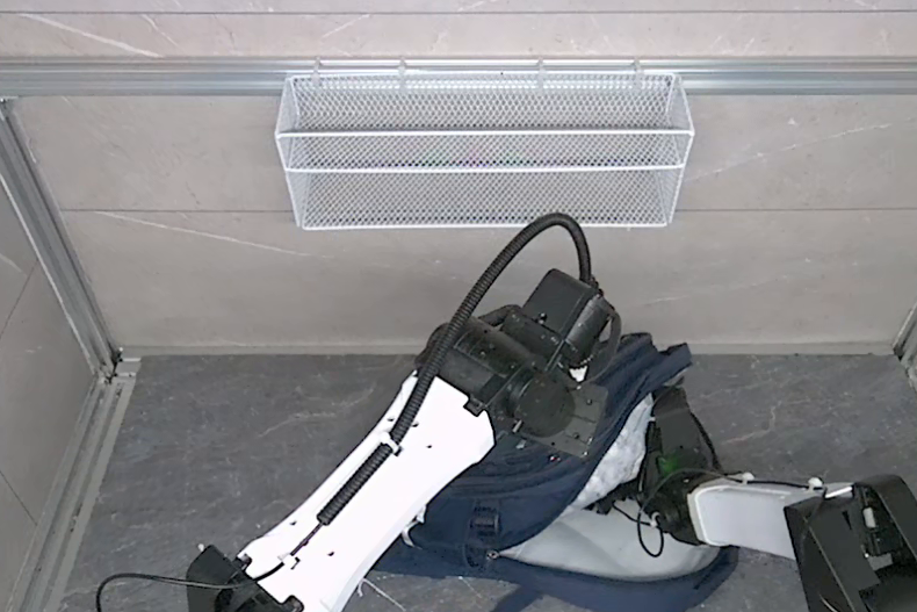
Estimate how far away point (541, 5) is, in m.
0.889
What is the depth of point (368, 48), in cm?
92.5
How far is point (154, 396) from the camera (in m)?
1.187
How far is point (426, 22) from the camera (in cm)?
90.5
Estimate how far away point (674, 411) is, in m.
0.847
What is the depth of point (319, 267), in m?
1.162
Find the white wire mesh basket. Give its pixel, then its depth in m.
(346, 165), 0.956 m
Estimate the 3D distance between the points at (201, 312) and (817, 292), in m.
0.874
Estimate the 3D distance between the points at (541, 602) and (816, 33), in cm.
69.6
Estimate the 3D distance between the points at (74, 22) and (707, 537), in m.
0.846
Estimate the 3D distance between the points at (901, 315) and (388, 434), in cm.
99.3
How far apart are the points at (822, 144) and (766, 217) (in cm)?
11.3
